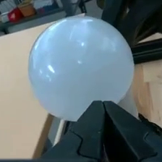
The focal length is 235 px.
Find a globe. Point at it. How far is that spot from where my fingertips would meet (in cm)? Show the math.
Where the fingertips would meet: at (103, 111), depth ≈ 11.0 cm
Globe: at (79, 68), depth ≈ 12.5 cm
Forward = object depth - fingertip depth = 12.5 - 11.0 = 1.5 cm
Right of the fingertips ≈ -1.1 cm
Down from the fingertips ≈ -2.0 cm
Distance = √(forward² + right² + down²) = √(1.5² + (-1.1)² + (-2.0)²) = 2.7 cm
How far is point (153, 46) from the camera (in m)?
0.618
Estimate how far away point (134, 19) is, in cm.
16.4
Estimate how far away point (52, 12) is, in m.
2.365
